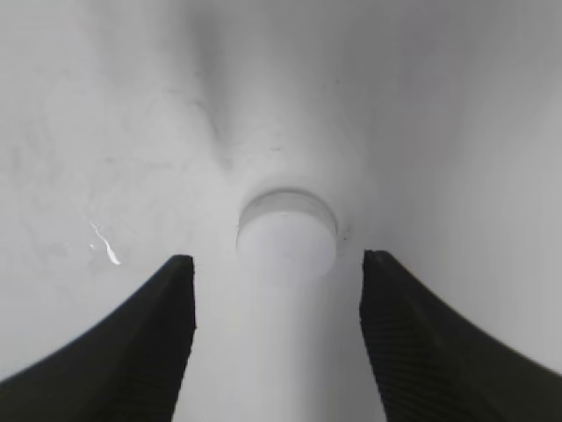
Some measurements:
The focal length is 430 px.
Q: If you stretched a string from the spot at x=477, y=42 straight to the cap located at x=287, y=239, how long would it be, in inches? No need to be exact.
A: 4in.
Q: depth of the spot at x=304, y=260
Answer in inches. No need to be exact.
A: 7in.
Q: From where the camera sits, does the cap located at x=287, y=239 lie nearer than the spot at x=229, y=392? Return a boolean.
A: True
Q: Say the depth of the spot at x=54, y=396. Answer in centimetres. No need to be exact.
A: 6cm.
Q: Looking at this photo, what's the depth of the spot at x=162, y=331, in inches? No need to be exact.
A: 4in.
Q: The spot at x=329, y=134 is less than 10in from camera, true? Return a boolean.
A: True
